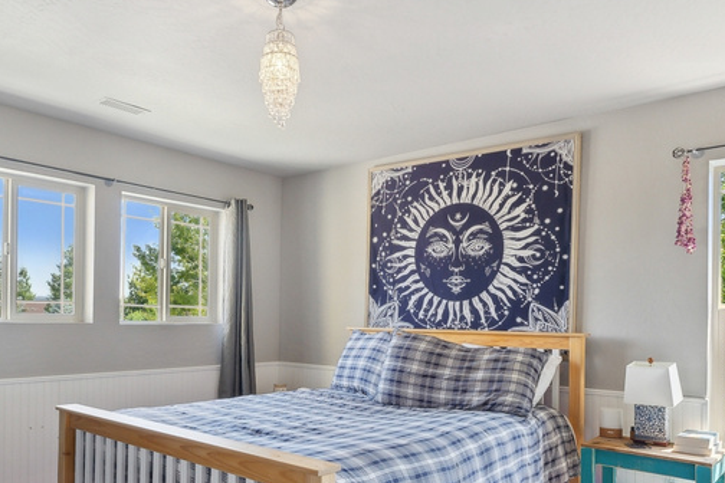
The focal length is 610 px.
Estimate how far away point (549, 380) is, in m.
3.13
